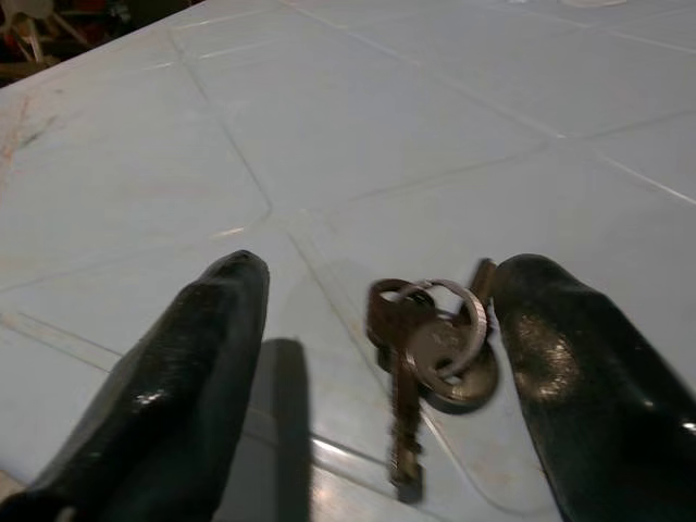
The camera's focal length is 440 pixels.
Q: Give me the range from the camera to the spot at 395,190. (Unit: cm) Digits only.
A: 16.0
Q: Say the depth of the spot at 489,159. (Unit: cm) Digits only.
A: 17.0
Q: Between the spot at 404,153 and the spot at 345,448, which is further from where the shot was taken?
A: spot at 404,153
